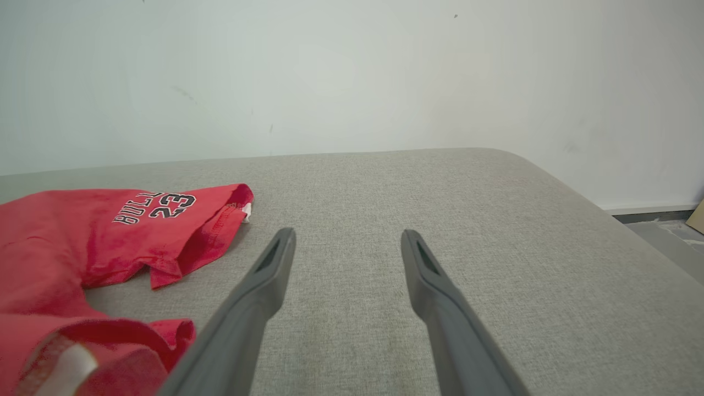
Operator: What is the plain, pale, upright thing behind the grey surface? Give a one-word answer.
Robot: Wall
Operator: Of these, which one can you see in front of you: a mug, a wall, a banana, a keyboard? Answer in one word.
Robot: Wall
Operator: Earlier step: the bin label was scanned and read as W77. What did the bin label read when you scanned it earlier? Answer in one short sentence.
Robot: The bin label read W77.
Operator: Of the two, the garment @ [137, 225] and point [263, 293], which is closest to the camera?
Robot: point [263, 293]
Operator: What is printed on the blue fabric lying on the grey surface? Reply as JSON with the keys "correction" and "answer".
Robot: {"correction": "The fabric is red, not blue.", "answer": "The number 23 with lettering beside it"}
